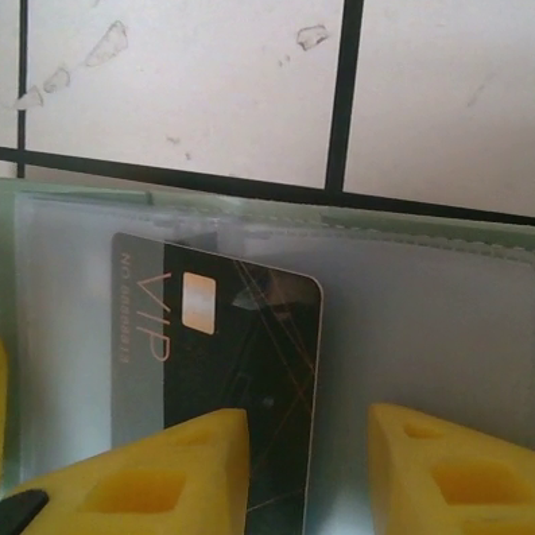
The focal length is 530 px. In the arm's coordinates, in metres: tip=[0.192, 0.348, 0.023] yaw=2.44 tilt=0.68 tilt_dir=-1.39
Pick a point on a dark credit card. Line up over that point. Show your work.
Dark credit card: at (216, 330)
Where the gripper would land: (317, 427)
Offset right in the picture: about -0.022 m
Offset up in the picture: about 0.015 m
Picture right, in the arm's axes = (cos(yaw), sin(yaw)) = (cos(2.44), sin(2.44)) = (-0.764, 0.645)
Picture up, in the arm's axes = (-sin(yaw), cos(yaw)) = (-0.645, -0.764)
Move = offset right * picture right + offset up * picture up = -0.022 * (-0.764, 0.645) + 0.015 * (-0.645, -0.764) = (0.007, -0.026) m
Target = tip + move = (0.192, 0.348) + (0.007, -0.026) = (0.199, 0.322) m
Length of the move = sqrt(0.007^2 + (-0.026)^2) = 0.027 m
Lined up to begin with (within 0.02 m)? 0.027 >= 0.02, so no
